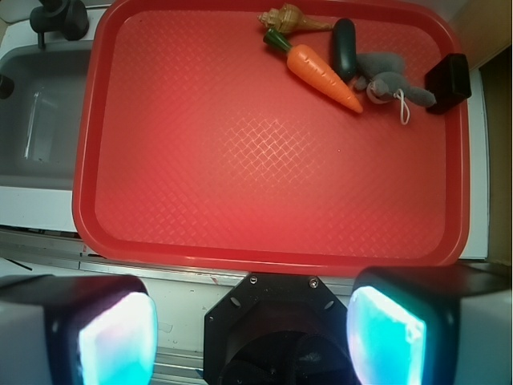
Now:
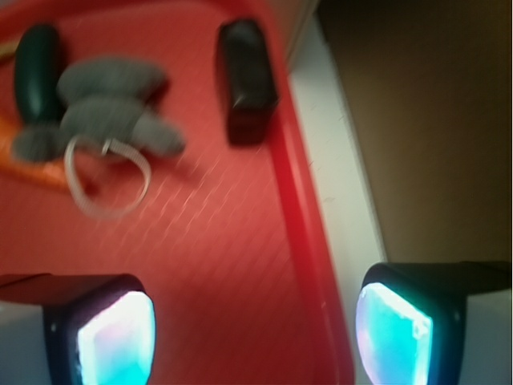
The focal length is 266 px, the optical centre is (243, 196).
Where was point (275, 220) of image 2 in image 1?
[440, 156]
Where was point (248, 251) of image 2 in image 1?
[424, 167]
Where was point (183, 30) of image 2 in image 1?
[411, 43]
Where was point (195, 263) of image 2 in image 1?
[397, 165]
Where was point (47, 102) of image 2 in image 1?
[352, 65]
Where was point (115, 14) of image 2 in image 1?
[375, 23]
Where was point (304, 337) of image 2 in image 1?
[441, 218]
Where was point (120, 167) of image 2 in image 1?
[370, 107]
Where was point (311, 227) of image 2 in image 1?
[464, 160]
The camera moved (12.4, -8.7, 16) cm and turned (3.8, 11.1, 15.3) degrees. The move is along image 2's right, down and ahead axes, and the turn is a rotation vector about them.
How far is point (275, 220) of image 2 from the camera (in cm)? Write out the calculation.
Match in image 1: (440, 156)
Lens distortion: too large to triangulate
Depth by eye ≈ 15.6 cm
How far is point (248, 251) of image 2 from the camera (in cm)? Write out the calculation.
Match in image 1: (424, 167)
Lens distortion: too large to triangulate
Depth by eye ≈ 15.1 cm
